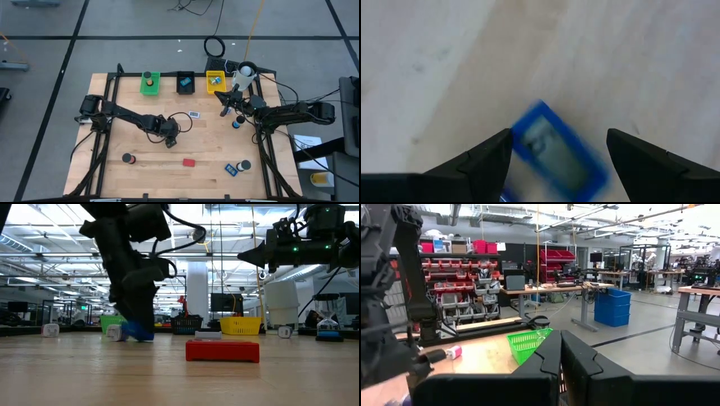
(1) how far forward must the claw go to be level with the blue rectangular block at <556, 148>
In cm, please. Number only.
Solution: 0.8
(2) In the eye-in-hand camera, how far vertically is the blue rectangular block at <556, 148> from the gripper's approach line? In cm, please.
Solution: 1.5 down
